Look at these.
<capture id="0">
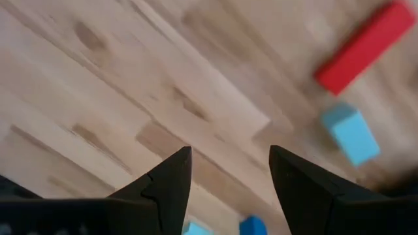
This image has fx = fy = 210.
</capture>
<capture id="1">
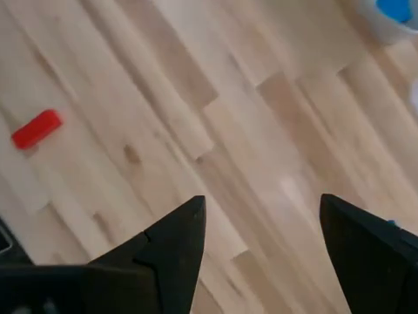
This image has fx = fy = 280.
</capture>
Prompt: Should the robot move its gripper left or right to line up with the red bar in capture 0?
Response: right

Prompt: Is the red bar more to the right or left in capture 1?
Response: left

